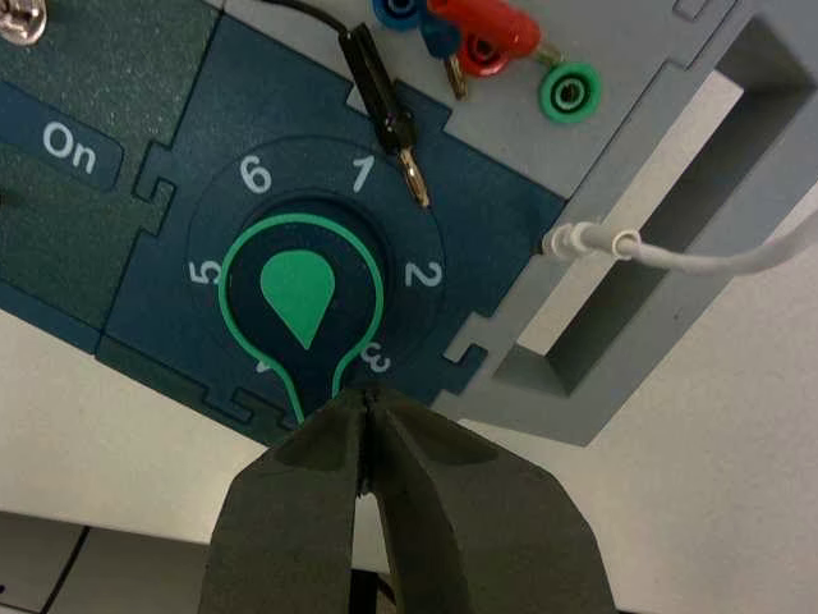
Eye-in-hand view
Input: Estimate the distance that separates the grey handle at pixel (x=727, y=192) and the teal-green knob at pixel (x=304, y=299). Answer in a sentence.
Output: A straight line from the grey handle at pixel (x=727, y=192) to the teal-green knob at pixel (x=304, y=299) would be 4.3in long.
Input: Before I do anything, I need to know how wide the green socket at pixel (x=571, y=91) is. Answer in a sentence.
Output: To fit around the green socket at pixel (x=571, y=91), the fingers should spread 0.6in.
